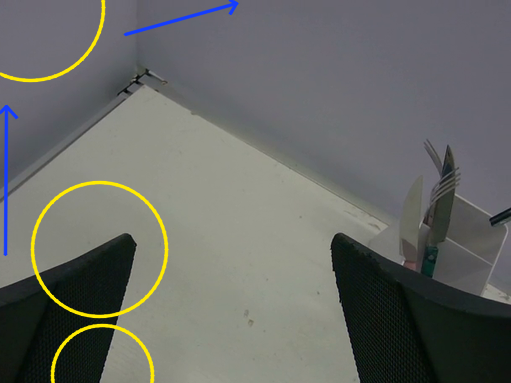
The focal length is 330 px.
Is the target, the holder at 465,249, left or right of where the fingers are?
Right.
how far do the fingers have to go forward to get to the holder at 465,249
Roughly 12.3 centimetres ahead of the tips.
